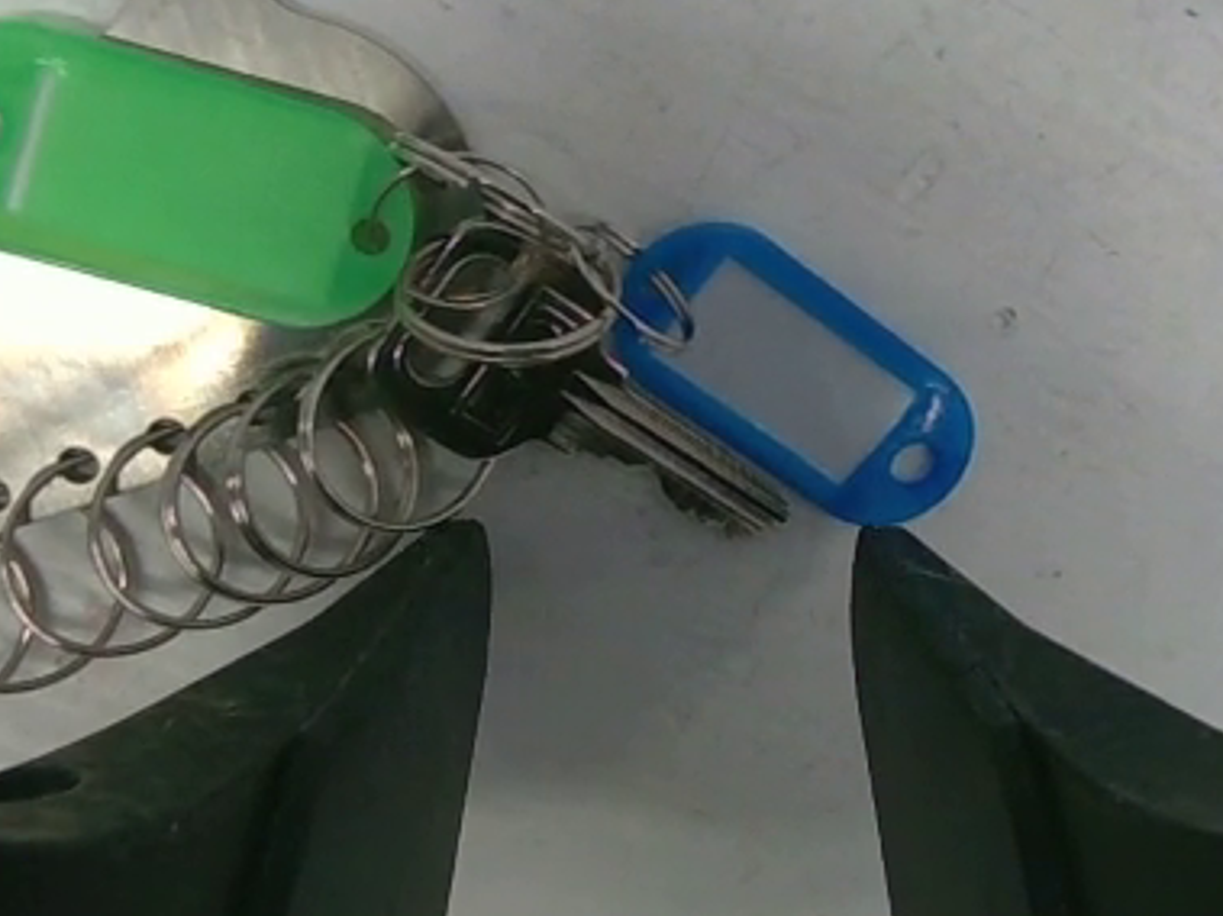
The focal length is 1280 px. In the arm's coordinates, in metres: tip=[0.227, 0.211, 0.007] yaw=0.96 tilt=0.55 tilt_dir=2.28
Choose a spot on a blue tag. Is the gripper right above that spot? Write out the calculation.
Blue tag: pixel (882, 485)
Spot straight below the gripper: (663, 535)
Error right in the image ≈ 0.027 m
Error up in the image ≈ 0.005 m
Image right, in the arm's axes = (cos(yaw), sin(yaw)) = (cos(0.96), sin(0.96)) = (0.574, 0.819)
Image up, in the arm's axes = (-sin(yaw), cos(yaw)) = (-0.819, 0.574)
Move = error right * image right + error up * image up = 0.027 * (0.574, 0.819) + 0.005 * (-0.819, 0.574) = (0.011, 0.025) m
Goal = tip + move = (0.227, 0.211) + (0.011, 0.025) = (0.238, 0.236) m
Length of the move = sqrt(0.011^2 + 0.025^2) = 0.027 m
Lined up (within 0.02 m)? 0.027 >= 0.02, so no
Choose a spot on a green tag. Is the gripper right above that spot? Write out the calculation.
Green tag: pixel (72, 146)
Spot straight below the gripper: (663, 535)
Error right in the image ≈ -0.058 m
Error up in the image ≈ 0.048 m
Image right, in the arm's axes = (cos(yaw), sin(yaw)) = (cos(0.96), sin(0.96)) = (0.574, 0.819)
Image up, in the arm's axes = (-sin(yaw), cos(yaw)) = (-0.819, 0.574)
Move = error right * image right + error up * image up = -0.058 * (0.574, 0.819) + 0.048 * (-0.819, 0.574) = (-0.073, -0.020) m
Goal = tip + move = (0.227, 0.211) + (-0.073, -0.020) = (0.154, 0.191) m
Length of the move = sqrt((-0.073)^2 + (-0.020)^2) = 0.076 m
Lined up (within 0.02 m)? 0.076 >= 0.02, so no
